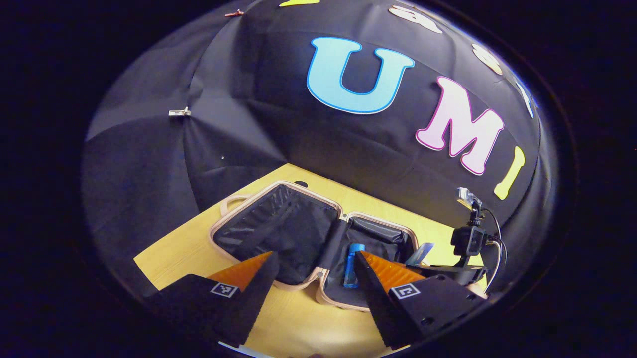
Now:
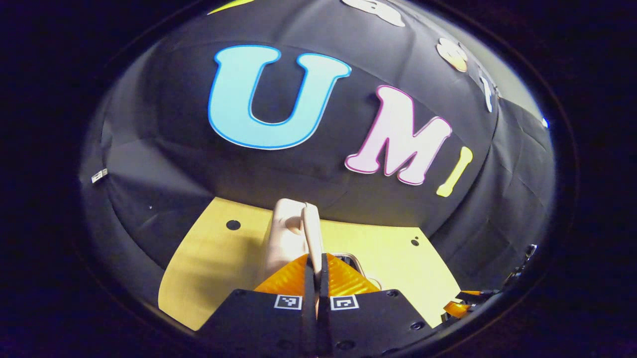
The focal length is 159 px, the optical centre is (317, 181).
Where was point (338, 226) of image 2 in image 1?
[398, 210]
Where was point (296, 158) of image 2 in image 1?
[374, 125]
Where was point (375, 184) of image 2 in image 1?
[441, 164]
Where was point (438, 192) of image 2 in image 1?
[495, 191]
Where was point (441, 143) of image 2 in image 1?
[496, 135]
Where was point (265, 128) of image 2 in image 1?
[353, 96]
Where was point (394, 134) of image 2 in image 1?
[456, 116]
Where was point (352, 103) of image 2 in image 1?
[419, 87]
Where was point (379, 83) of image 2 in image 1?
[438, 75]
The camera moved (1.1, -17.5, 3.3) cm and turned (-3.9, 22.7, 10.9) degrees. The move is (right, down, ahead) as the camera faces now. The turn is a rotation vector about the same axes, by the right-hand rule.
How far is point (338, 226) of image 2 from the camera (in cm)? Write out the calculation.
Match in image 1: (398, 210)
Lens distortion: too large to triangulate
Depth ≈ 68.2 cm
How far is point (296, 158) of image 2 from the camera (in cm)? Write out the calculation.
Match in image 1: (374, 125)
Lens distortion: too large to triangulate
Depth ≈ 45.0 cm
